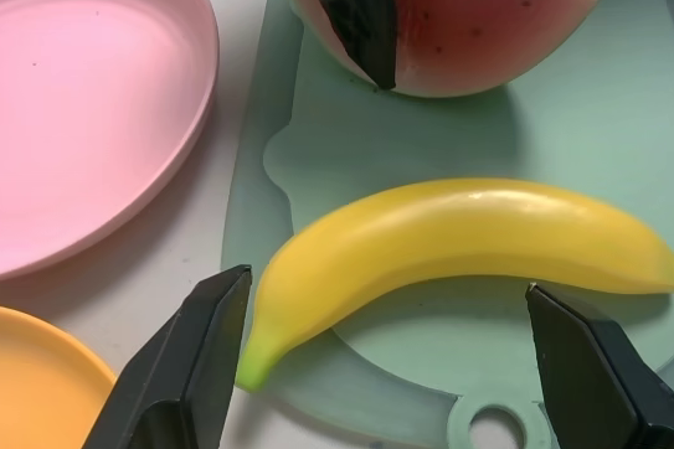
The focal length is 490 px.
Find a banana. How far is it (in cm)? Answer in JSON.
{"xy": [402, 236], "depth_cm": 17.7}
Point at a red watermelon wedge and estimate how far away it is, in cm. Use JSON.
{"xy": [425, 31], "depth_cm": 19.7}
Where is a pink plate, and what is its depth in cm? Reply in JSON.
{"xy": [85, 65], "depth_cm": 25.3}
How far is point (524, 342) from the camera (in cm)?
18.8
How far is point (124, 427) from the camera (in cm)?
7.3
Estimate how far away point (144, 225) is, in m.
0.220
